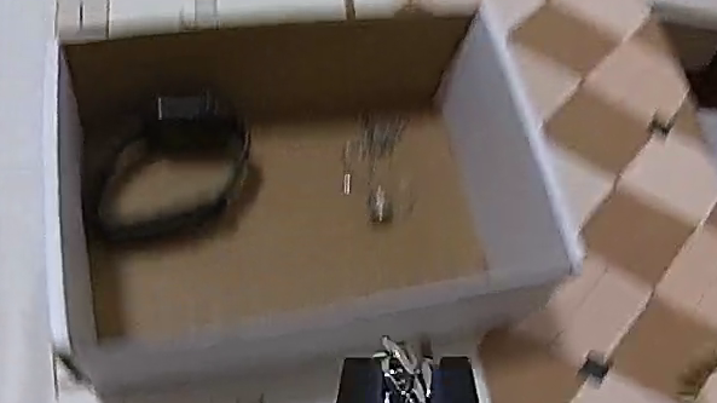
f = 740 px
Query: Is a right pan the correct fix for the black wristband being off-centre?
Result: no
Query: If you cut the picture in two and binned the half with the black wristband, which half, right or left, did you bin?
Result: left
